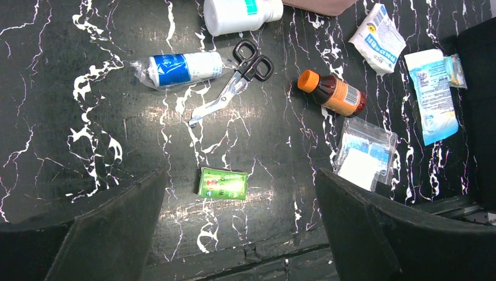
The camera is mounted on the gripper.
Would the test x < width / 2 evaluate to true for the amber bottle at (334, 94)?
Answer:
No.
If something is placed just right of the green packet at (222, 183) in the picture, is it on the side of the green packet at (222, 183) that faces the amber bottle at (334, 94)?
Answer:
Yes.
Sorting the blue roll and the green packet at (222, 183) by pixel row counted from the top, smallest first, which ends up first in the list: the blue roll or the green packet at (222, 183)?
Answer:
The blue roll.
